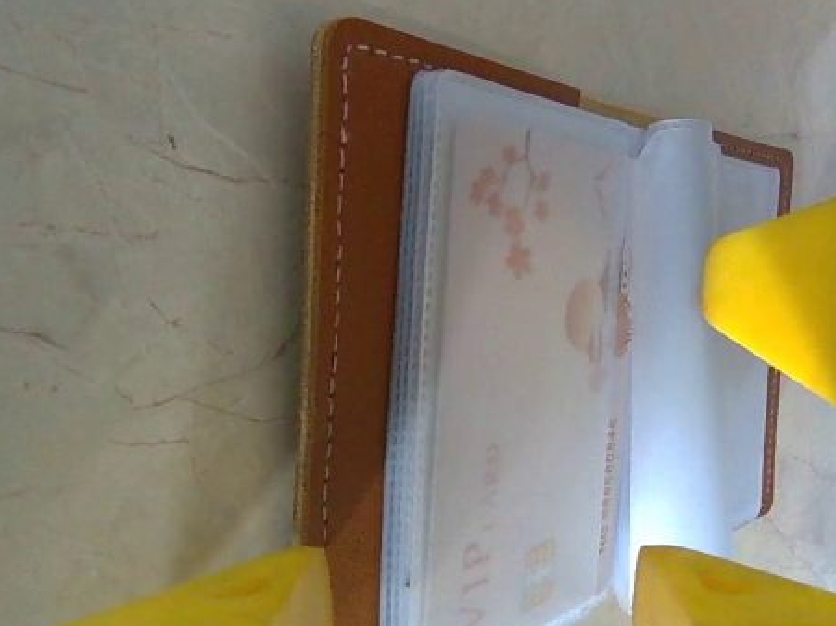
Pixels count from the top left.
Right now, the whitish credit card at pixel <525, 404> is 3.4 centimeters from the gripper tips.
